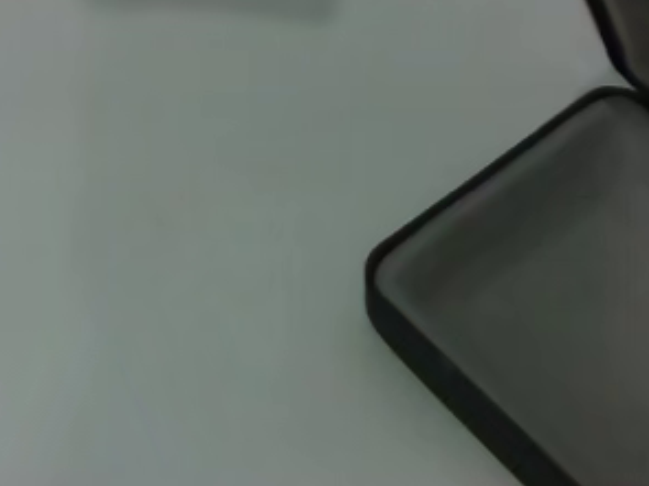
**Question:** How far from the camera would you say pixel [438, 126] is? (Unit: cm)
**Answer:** 27.5 cm

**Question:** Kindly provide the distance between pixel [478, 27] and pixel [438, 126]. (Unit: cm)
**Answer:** 2.7 cm

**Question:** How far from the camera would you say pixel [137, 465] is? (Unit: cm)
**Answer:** 23.9 cm

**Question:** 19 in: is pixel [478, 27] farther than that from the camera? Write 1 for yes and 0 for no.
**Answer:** 0

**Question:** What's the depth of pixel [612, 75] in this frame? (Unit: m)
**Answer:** 0.280 m

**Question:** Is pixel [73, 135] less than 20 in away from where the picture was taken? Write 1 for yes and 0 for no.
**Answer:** 1

